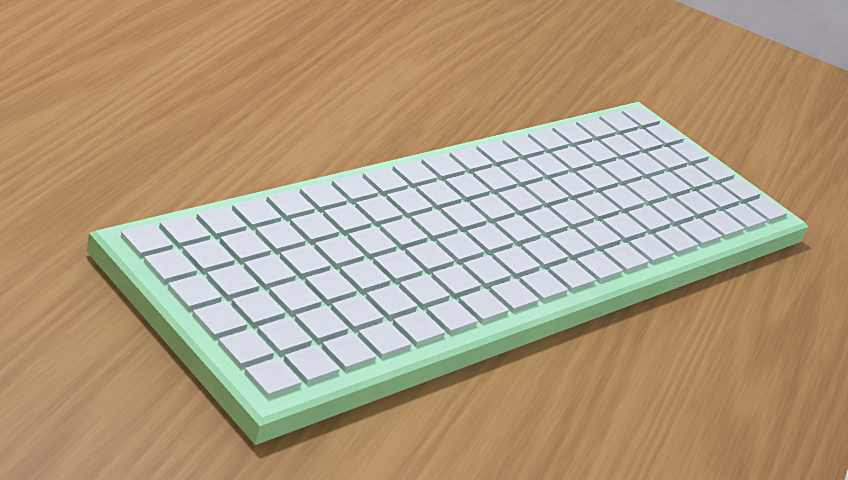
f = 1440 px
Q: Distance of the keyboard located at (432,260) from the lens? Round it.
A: About 65 centimetres from the camera.
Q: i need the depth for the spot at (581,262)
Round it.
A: Roughly 68 centimetres.
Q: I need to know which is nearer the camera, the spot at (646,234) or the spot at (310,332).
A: The nearer one is the spot at (310,332).
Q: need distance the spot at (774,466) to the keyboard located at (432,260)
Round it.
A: 17 centimetres or so.
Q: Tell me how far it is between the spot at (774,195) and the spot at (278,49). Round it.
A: 29 centimetres
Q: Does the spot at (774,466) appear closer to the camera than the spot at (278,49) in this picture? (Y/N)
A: Y
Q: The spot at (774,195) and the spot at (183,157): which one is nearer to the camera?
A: The spot at (183,157) is nearer.
